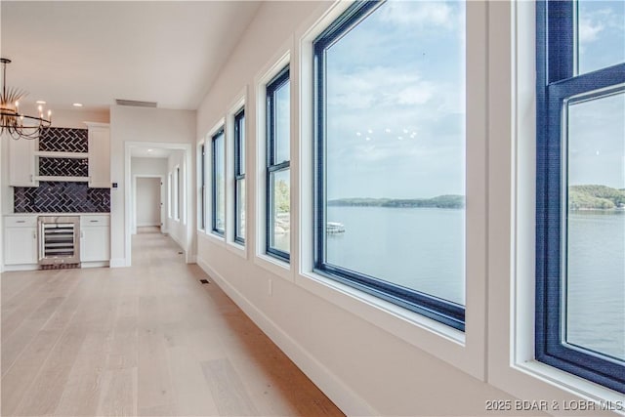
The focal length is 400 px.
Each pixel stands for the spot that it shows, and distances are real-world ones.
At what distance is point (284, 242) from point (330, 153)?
111 centimetres

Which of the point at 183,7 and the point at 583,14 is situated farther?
the point at 183,7

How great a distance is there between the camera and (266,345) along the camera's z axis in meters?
3.14

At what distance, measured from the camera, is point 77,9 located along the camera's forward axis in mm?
3537

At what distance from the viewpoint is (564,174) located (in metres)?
1.12

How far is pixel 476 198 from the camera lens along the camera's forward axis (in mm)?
1277

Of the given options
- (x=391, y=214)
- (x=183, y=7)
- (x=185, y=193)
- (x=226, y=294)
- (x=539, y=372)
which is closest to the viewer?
(x=539, y=372)

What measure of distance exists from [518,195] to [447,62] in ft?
2.35

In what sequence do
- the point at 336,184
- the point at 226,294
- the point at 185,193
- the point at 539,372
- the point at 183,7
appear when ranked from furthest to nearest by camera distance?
the point at 185,193 > the point at 226,294 > the point at 183,7 > the point at 336,184 > the point at 539,372

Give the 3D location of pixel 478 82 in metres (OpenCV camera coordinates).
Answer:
(0.52, -0.39, 1.26)

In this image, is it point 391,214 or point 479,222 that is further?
point 391,214

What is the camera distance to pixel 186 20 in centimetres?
376

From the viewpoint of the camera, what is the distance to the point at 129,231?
23.7 feet

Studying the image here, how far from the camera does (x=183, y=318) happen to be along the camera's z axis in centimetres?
386

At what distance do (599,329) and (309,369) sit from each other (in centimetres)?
180

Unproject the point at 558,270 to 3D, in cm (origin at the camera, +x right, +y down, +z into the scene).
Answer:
(69, 17, 114)

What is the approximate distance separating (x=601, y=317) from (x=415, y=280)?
0.78 m

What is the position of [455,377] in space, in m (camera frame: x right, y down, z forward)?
(0.48, 0.57, 1.37)

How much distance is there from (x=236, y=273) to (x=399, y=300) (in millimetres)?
3022

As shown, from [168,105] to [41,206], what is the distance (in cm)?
285

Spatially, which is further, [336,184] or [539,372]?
[336,184]

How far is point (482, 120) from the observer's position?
124cm

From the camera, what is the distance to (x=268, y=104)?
3.63 meters
